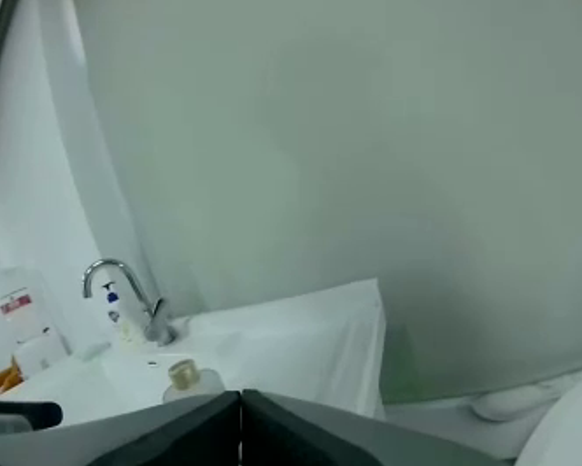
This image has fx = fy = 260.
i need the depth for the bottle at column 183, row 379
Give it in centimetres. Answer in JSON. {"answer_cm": 22.3}
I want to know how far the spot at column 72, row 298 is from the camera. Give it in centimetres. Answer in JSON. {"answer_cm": 92.7}
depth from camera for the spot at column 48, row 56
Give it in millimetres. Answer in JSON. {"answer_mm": 695}
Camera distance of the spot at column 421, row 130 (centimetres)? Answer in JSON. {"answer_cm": 49.0}
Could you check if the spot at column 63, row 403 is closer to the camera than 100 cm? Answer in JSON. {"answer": true}
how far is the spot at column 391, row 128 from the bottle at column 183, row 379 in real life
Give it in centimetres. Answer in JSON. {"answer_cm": 54.4}
